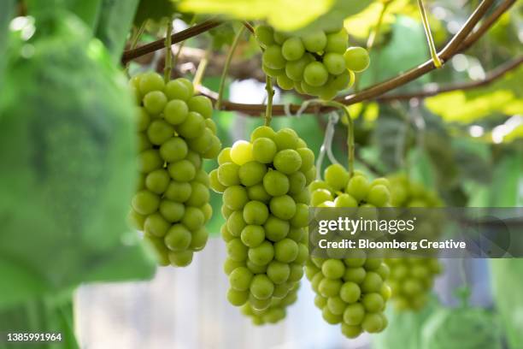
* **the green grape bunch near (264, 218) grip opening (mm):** 93
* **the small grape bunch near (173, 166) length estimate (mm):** 194
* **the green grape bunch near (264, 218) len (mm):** 217
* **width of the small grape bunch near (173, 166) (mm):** 84
